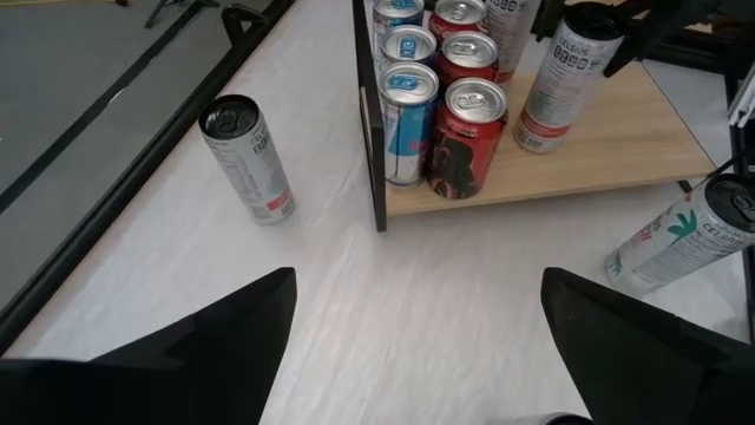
Q: For this image, determine the depth of the white can seen at (701, 230).
[a] 0.66 m [b] 0.30 m [c] 0.45 m
A: [b]
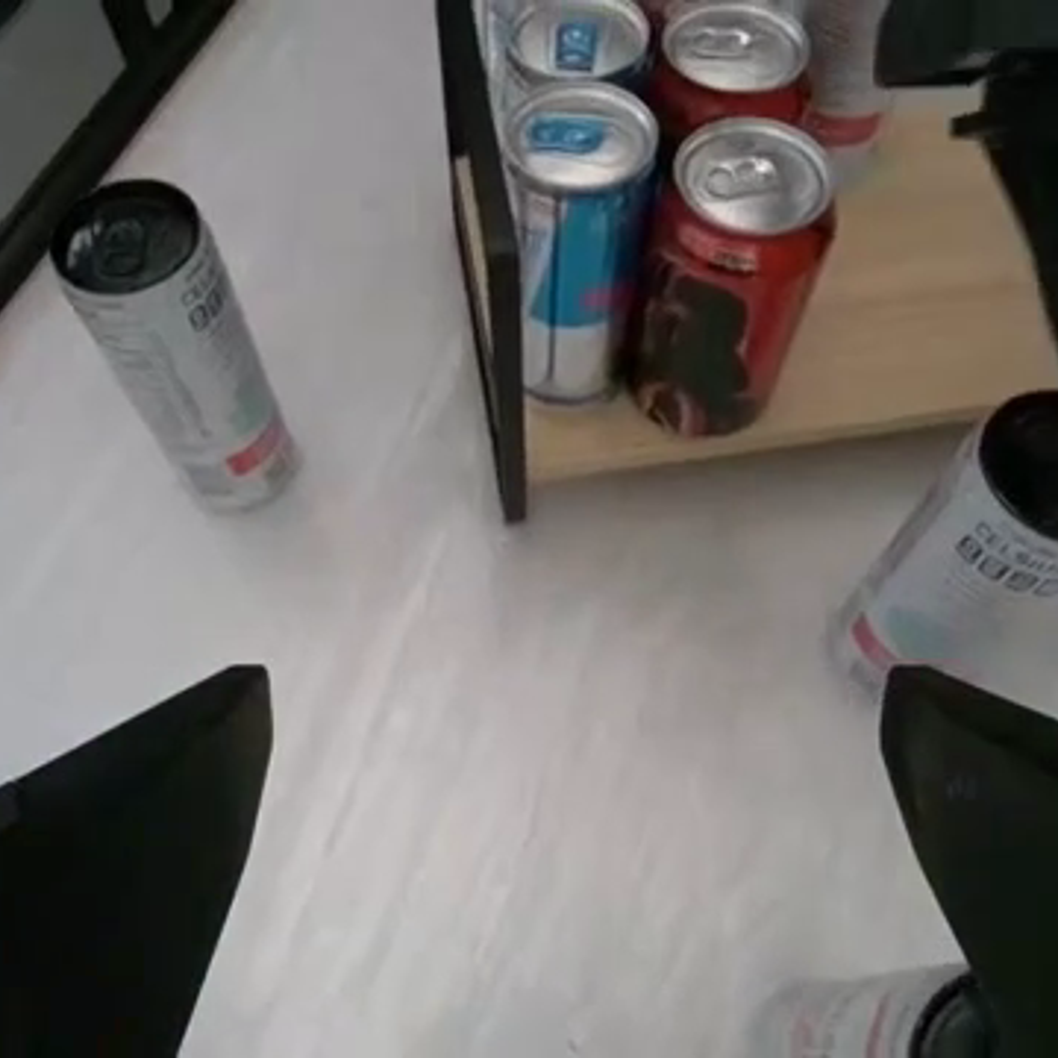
Q: For this image, determine the depth of the Coke can seen at (730, 63).
[a] 0.15 m [b] 0.23 m [c] 0.35 m [d] 0.53 m
A: [c]
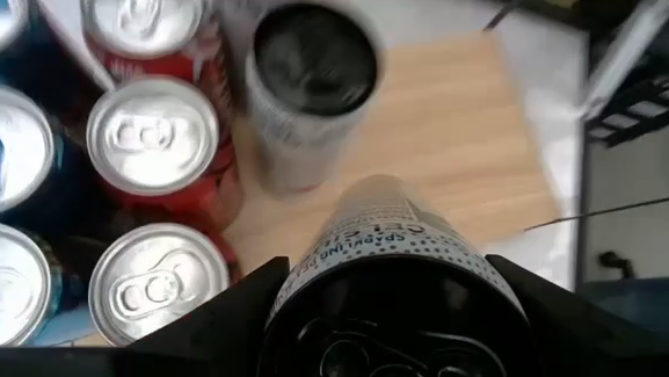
Q: For this image, determine the depth of the Coke can seen at (154, 132).
[a] 0.16 m [b] 0.08 m
A: [a]
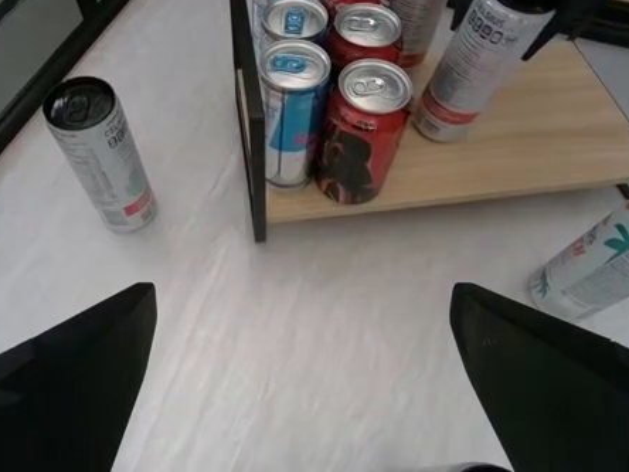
Q: For this image, determine the depth of the Coke can seen at (364, 33).
[a] 0.24 m [b] 0.54 m [c] 0.16 m [d] 0.36 m
A: [d]
